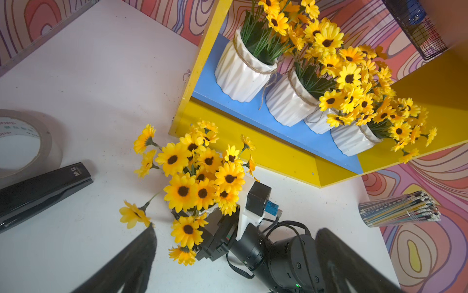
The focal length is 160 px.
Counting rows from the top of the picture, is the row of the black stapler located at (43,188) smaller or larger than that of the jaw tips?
smaller
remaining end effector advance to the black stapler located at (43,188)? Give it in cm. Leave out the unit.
9.7
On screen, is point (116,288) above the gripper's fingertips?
no
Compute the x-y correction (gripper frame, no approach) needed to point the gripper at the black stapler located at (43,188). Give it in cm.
left 24.0 / down 5.0
